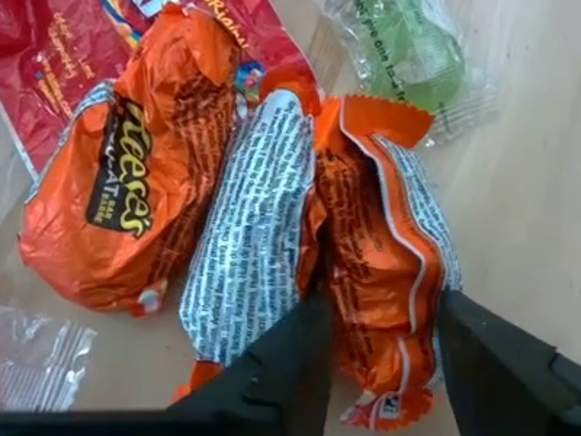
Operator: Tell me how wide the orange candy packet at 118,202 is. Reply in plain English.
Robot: About 32mm across.
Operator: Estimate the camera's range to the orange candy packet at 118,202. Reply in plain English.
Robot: I'd estimate 100mm.
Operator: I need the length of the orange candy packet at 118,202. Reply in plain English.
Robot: Somewhere around 67mm.
